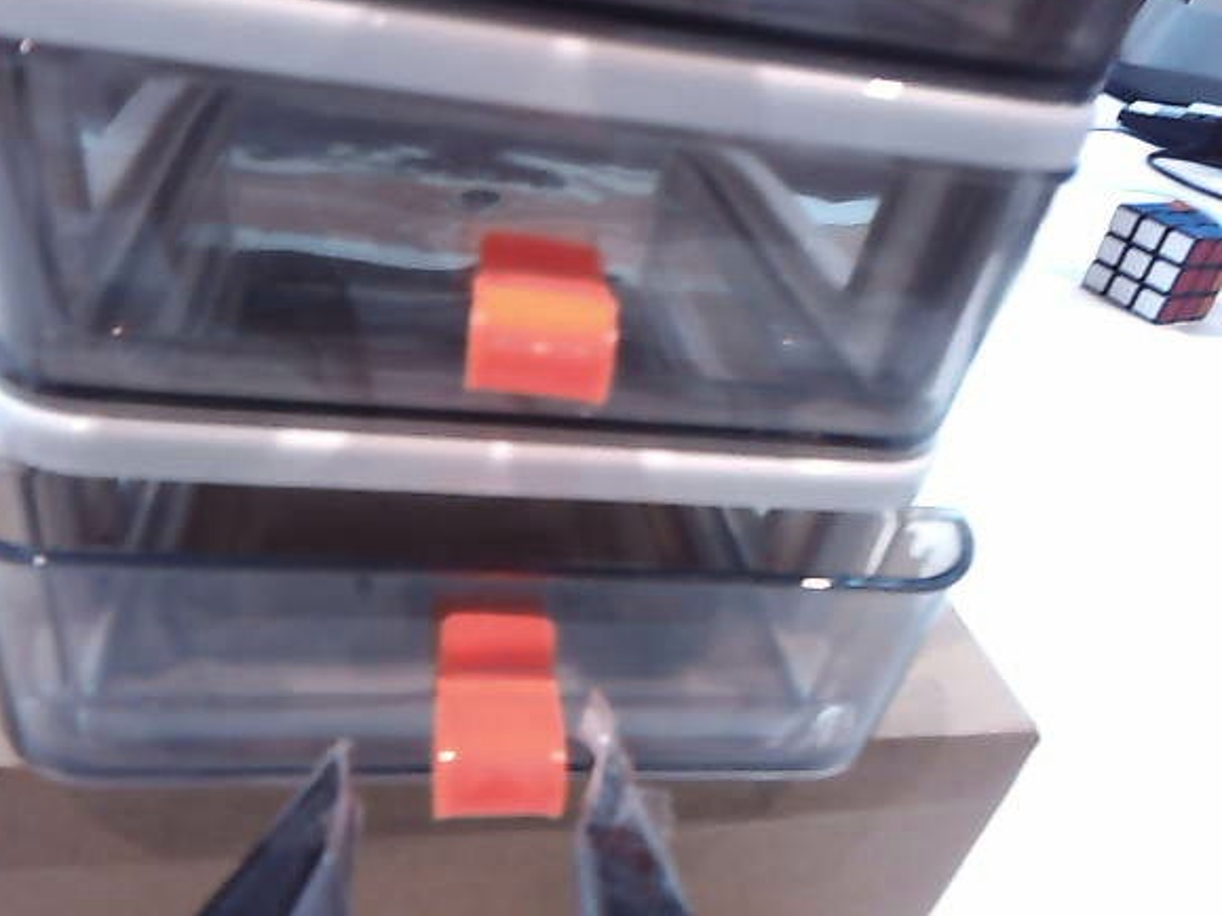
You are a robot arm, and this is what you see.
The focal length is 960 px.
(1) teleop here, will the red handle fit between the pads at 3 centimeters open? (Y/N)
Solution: Y
